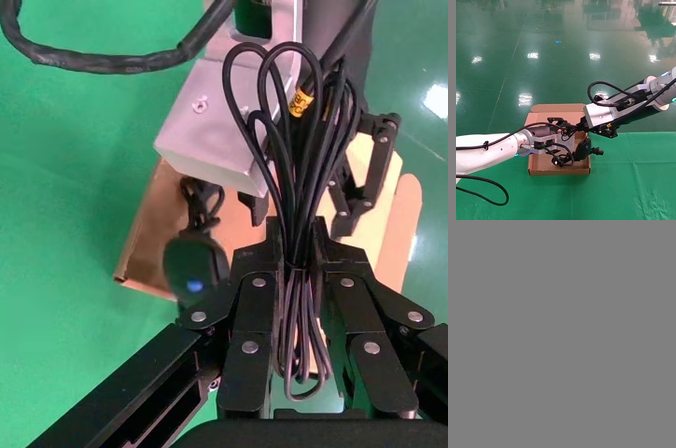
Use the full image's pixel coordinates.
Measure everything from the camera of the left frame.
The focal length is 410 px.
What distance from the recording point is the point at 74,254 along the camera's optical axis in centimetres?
41.0

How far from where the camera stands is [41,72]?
1.318 feet

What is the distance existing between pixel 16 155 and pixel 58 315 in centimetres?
15.2

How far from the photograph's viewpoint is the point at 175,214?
0.448 metres

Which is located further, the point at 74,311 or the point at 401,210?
the point at 401,210

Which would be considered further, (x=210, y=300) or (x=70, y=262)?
(x=70, y=262)

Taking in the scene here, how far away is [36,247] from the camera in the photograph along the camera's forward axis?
0.397 m

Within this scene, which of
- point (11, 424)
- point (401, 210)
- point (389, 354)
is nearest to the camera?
point (389, 354)

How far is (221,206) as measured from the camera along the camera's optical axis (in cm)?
45.6

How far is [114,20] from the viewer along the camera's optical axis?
42.9cm

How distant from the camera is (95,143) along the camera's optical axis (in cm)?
42.0

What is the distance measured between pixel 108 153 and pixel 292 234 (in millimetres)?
322

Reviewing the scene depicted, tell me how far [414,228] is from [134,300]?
16.98 inches

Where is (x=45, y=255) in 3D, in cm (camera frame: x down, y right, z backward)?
(3.0, -16.5, -40.0)

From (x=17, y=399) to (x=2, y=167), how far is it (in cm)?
21.0

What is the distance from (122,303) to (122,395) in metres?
0.358

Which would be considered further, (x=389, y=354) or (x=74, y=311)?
(x=74, y=311)

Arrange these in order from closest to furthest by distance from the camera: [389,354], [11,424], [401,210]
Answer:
[389,354] < [11,424] < [401,210]

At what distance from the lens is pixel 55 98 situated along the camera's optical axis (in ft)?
1.332

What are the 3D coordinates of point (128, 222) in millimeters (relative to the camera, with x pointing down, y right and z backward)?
(-1, -96, -431)

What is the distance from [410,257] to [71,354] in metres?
0.488

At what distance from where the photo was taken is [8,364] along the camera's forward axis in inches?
15.20

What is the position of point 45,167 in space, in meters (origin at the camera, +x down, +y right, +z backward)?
(-0.053, -0.165, -0.401)
